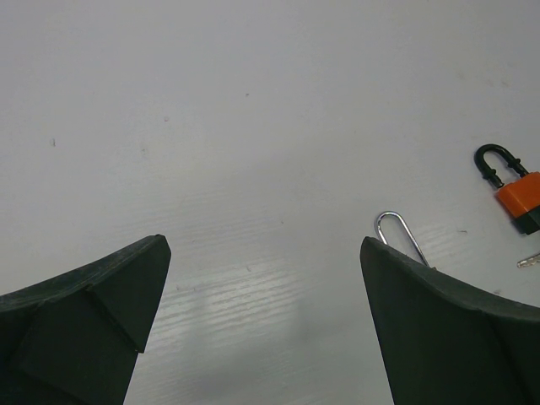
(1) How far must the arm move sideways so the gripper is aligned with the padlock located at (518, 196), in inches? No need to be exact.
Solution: 8 inches right
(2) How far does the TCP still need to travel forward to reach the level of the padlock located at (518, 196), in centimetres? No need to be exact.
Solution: 10 centimetres
